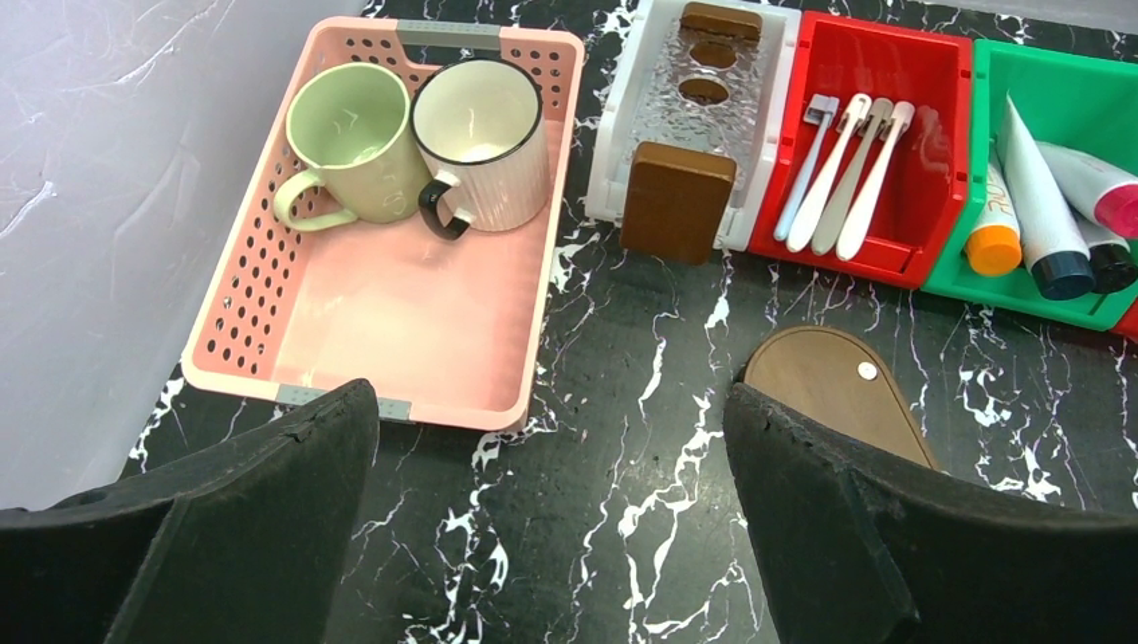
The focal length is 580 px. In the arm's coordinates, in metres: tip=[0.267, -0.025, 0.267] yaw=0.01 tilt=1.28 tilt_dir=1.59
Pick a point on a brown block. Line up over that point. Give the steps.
Brown block: pixel (681, 180)
Going straight down, the gripper lands at: (568, 503)
Offset right in the image ≈ 0.068 m
Offset up in the image ≈ 0.167 m
Image right, in the arm's axes = (cos(yaw), sin(yaw)) = (cos(0.01), sin(0.01)) = (1.000, 0.010)
Image up, in the arm's axes = (-sin(yaw), cos(yaw)) = (-0.010, 1.000)
Move = offset right · image right + offset up · image up = 0.068 · (1.000, 0.010) + 0.167 · (-0.010, 1.000) = (0.066, 0.168) m
Target = tip + move = (0.267, -0.025) + (0.066, 0.168) = (0.333, 0.143) m
Distance to move = √(0.066² + 0.168²) = 0.180 m
Lined up to begin with (within 0.02 m)? 0.180 ≥ 0.02, so no
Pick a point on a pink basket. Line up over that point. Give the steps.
Pink basket: pixel (404, 309)
Going straight down, the gripper lands at: (568, 503)
Offset right in the image ≈ -0.123 m
Offset up in the image ≈ 0.139 m
Image right, in the arm's axes = (cos(yaw), sin(yaw)) = (cos(0.01), sin(0.01)) = (1.000, 0.010)
Image up, in the arm's axes = (-sin(yaw), cos(yaw)) = (-0.010, 1.000)
Move = offset right · image right + offset up · image up = -0.123 · (1.000, 0.010) + 0.139 · (-0.010, 1.000) = (-0.124, 0.138) m
Target = tip + move = (0.267, -0.025) + (-0.124, 0.138) = (0.143, 0.113) m
Distance to move = √((-0.124)² + 0.138²) = 0.186 m
Lined up to begin with (within 0.02 m)? 0.186 ≥ 0.02, so no
